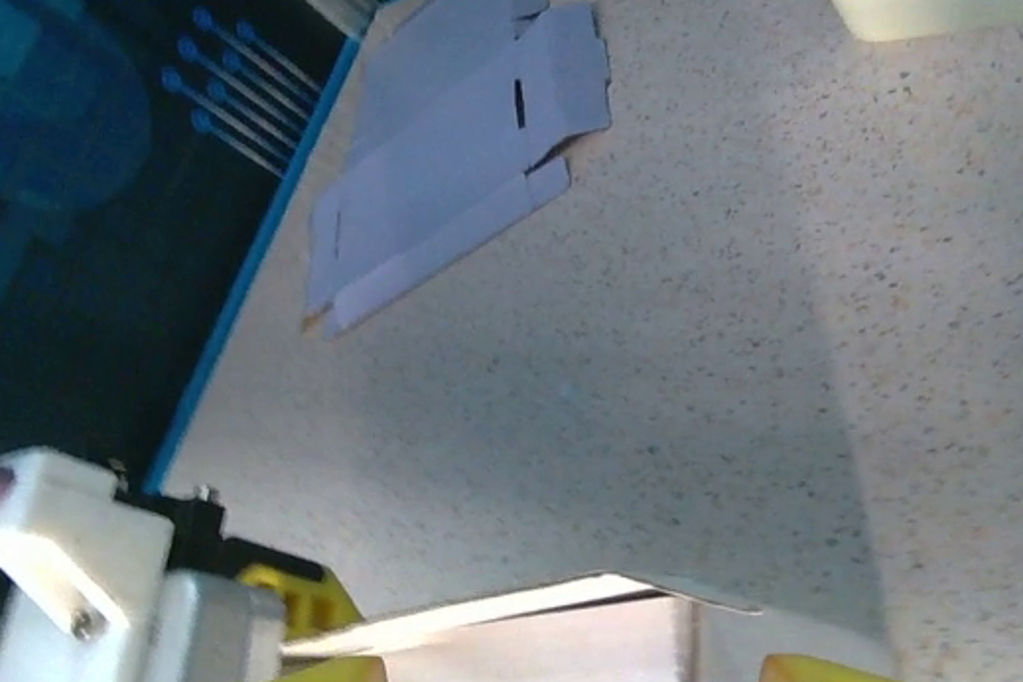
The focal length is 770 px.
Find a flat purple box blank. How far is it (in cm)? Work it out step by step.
Pixel: (456, 115)
Endpoints: (309, 257), (594, 10)
Size in the image = √((594 − 309)² + (257 − 10)²) = 377 px
Actual size ≈ 30.0 cm
Distance from the camera = focal length × actual size ÷ size in the image = 770 × 30.0 ÷ 377 = 61.3 cm
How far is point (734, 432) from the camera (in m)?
0.336
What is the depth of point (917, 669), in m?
0.254
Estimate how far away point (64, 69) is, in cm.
68.0
